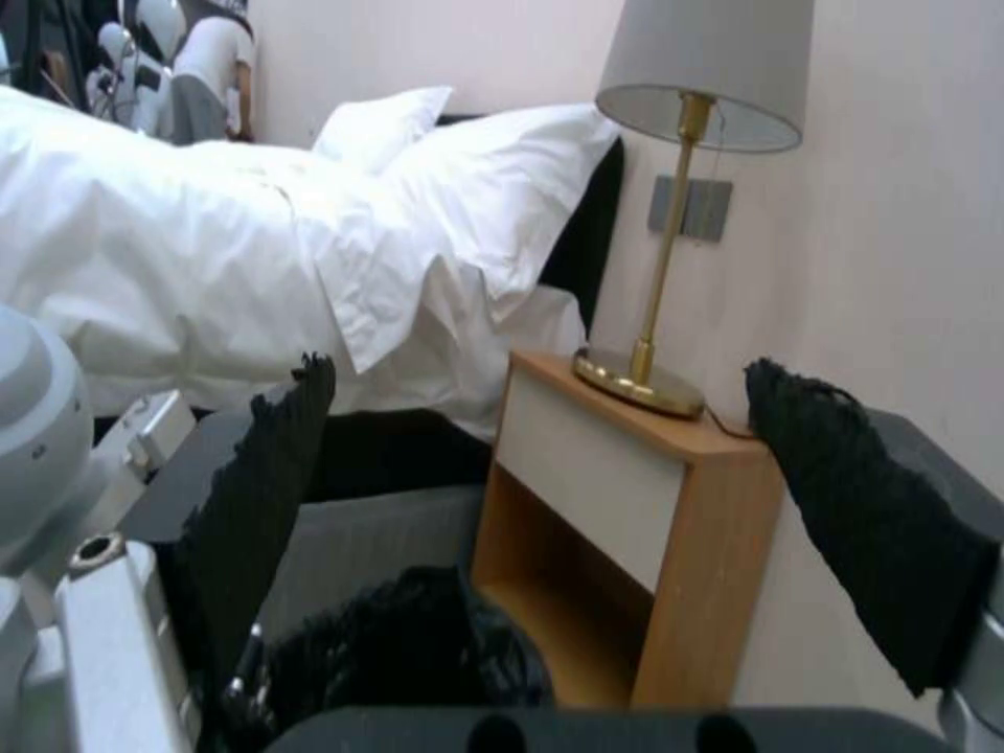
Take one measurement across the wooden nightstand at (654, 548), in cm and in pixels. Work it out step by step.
Physical size ≈ 50.0 cm
Endpoints: (482, 516), (764, 569)
Size in pixels = √((764 - 482)² + (569 - 516)²) = 287 px
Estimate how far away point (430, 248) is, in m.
0.743
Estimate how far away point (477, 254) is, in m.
1.023
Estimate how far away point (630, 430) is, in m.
0.727
